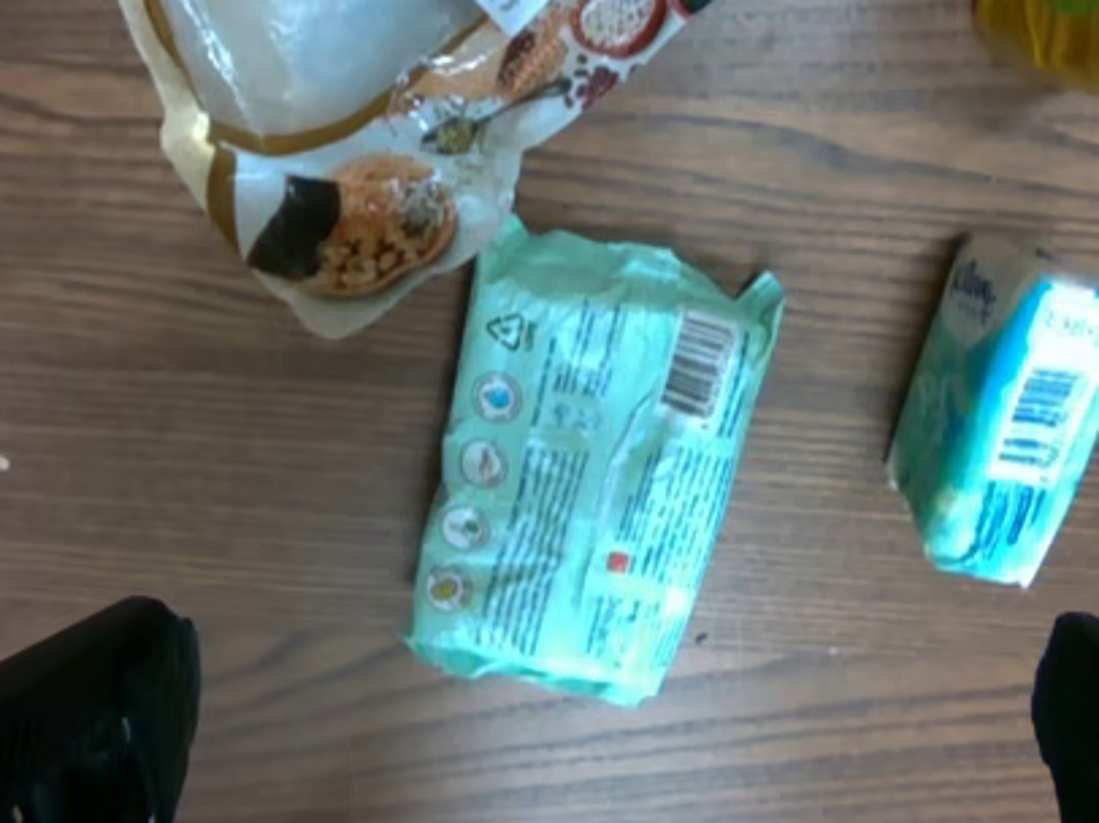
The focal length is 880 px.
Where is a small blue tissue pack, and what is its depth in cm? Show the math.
Pixel: (1035, 326)
Endpoints: (937, 561), (1061, 267)
Apparent span = sqrt((1061 - 937)^2 + (561 - 267)^2) = 319 px
Physical span: about 7.4 cm
Depth = focal length * physical span / apparent span = 880 * 7.4 / 319 = 20.4 cm
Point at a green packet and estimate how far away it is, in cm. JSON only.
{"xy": [615, 356], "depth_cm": 21.7}
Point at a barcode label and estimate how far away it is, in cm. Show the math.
Pixel: (705, 350)
Endpoints: (684, 416), (714, 320)
Apparent span = sqrt((714 - 684)^2 + (416 - 320)^2) = 101 px
Physical span: about 2.5 cm
Depth = focal length * physical span / apparent span = 880 * 2.5 / 101 = 21.8 cm
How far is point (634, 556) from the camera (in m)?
0.236
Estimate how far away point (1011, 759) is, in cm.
28.7
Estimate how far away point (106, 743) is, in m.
0.083
